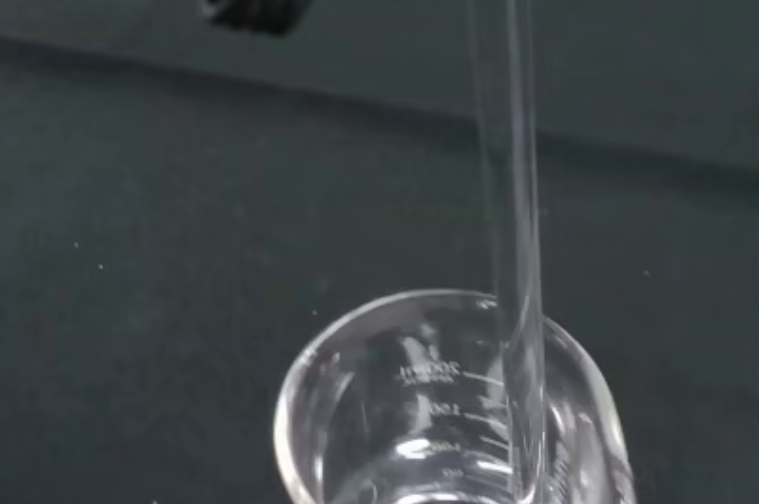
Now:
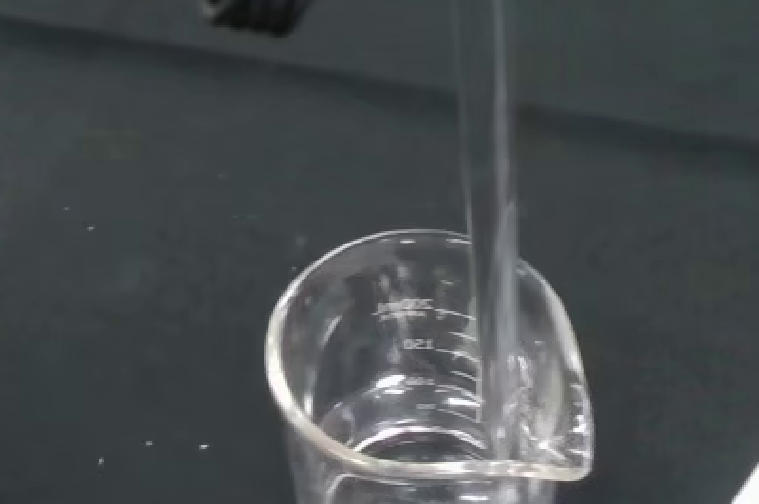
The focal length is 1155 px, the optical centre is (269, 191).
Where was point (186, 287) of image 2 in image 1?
[199, 331]
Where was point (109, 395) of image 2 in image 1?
[114, 448]
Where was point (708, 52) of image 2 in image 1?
[758, 80]
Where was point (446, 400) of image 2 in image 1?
[475, 465]
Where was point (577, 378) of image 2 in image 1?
[620, 462]
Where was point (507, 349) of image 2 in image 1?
[541, 420]
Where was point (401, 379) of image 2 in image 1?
[425, 444]
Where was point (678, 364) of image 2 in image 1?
[727, 425]
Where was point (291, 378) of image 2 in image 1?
[299, 450]
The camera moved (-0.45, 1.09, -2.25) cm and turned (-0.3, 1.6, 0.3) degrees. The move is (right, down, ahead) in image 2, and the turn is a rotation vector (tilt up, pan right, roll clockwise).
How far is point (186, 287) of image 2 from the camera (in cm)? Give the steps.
In image 1: (199, 331)
Lens distortion: small
With the camera's turn undone = (199, 331) rotated by (0.3, -1.6, -0.3) degrees = (167, 326)
Disparity in y = 326 - 287 = 39 px
Pixels from centre = 326 - 191 = 135 px
Depth = (focal length × move down - pixels from centre × move ahead) / disparity = (1155 × 1.09 - 135 × (-2.25)) / 39 = (1258.95 - (-303.75)) / 39 = 1562.7 / 39 = 40.1 cm
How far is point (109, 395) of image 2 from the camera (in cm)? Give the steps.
In image 1: (114, 448)
Lens distortion: small
With the camera's turn undone = (114, 448) rotated by (0.3, -1.6, -0.3) degrees = (83, 444)
Disparity in y = 444 - 395 = 49 px
Pixels from centre = 444 - 191 = 253 px
Depth = (focal length × move down - pixels from centre × move ahead) / disparity = (1155 × 1.09 - 253 × (-2.25)) / 49 = (1258.95 - (-569.25)) / 49 = 1828.2 / 49 = 37.3 cm
